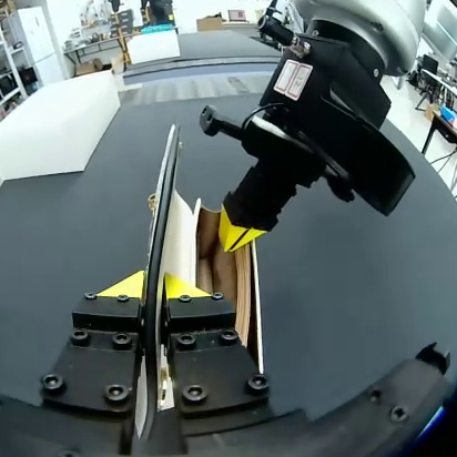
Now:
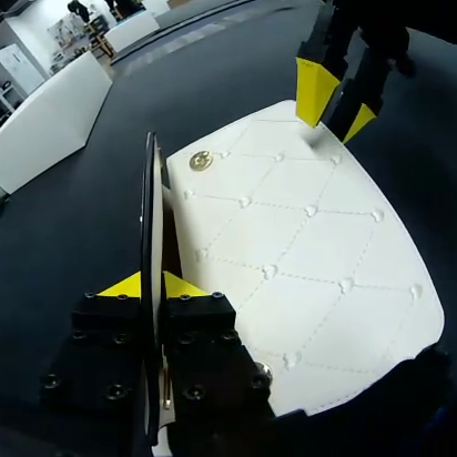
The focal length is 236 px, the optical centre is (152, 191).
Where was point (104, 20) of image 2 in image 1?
[132, 15]
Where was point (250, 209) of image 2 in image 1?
hidden
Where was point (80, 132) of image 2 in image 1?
[82, 155]
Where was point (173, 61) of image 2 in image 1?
[179, 112]
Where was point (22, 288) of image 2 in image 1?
[10, 278]
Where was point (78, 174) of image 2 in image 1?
[73, 195]
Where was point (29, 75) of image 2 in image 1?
[42, 43]
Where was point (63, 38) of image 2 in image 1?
[87, 17]
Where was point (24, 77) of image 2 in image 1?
[37, 43]
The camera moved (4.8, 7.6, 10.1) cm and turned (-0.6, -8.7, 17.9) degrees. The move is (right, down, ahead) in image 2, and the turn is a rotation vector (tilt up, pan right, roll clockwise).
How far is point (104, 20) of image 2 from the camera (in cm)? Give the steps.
Same point in image 1: (132, 15)
Lens distortion: too large to triangulate
Estimated depth ≈ 410.6 cm
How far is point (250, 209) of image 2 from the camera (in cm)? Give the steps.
Same point in image 1: hidden, so can't triangulate
Estimated depth ≈ 13.2 cm
